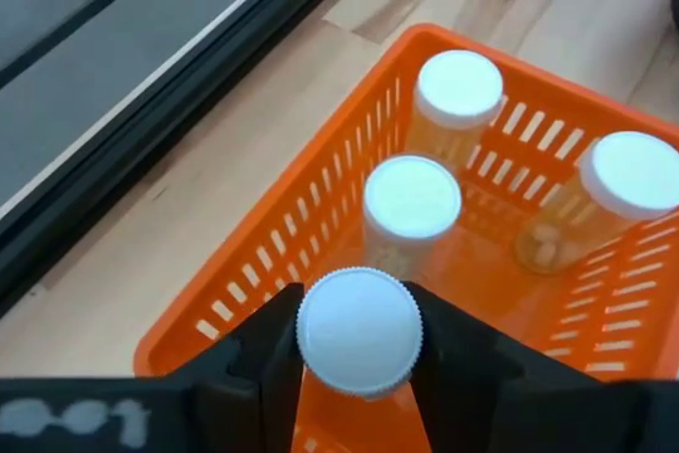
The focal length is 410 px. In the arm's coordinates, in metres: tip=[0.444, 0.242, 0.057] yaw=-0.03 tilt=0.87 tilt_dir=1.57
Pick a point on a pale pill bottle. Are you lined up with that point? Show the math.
Pale pill bottle: pixel (630, 186)
Going straight down, the gripper lands at: (356, 301)
Error right in the picture ≈ 0.075 m
Error up in the picture ≈ 0.027 m
Picture right, in the arm's axes = (cos(yaw), sin(yaw)) = (cos(-0.03), sin(-0.03)) = (1.000, -0.030)
Picture up, in the arm's axes = (-sin(yaw), cos(yaw)) = (0.030, 1.000)
Move = error right × picture right + error up × picture up = 0.075 × (1.000, -0.030) + 0.027 × (0.030, 1.000) = (0.076, 0.025) m
Target = tip + move = (0.444, 0.242) + (0.076, 0.025) = (0.520, 0.267) m
Distance to move = √(0.076² + 0.025²) = 0.080 m
Lined up (within 0.02 m)? 0.080 ≥ 0.02, so no
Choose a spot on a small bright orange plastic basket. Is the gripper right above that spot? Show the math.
Small bright orange plastic basket: pixel (605, 316)
Going straight down, the gripper lands at: (356, 301)
Error right in the picture ≈ 0.083 m
Error up in the picture ≈ 0.003 m
Picture right, in the arm's axes = (cos(yaw), sin(yaw)) = (cos(-0.03), sin(-0.03)) = (1.000, -0.030)
Picture up, in the arm's axes = (-sin(yaw), cos(yaw)) = (0.030, 1.000)
Move = error right × picture right + error up × picture up = 0.083 × (1.000, -0.030) + 0.003 × (0.030, 1.000) = (0.083, 0.001) m
Target = tip + move = (0.444, 0.242) + (0.083, 0.001) = (0.527, 0.243) m
Distance to move = √(0.083² + 0.001²) = 0.083 m
Lined up (within 0.02 m)? 0.083 ≥ 0.02, so no
